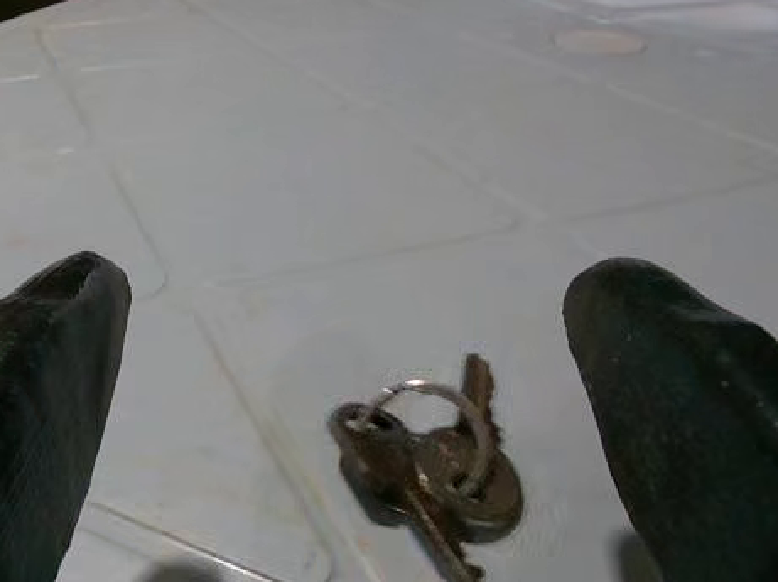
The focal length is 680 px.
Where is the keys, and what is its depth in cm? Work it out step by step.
Pixel: (432, 471)
Opposite edges: (380, 524), (521, 487)
Size in pixels = √((521 − 380)² + (524 − 487)²) = 146 px
Real size ≈ 2.8 cm
Distance = focal length × real size / size in pixels = 680 × 2.8 / 146 = 13.0 cm
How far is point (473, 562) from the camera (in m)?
0.118
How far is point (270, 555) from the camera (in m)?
0.121
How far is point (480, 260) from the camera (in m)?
0.198
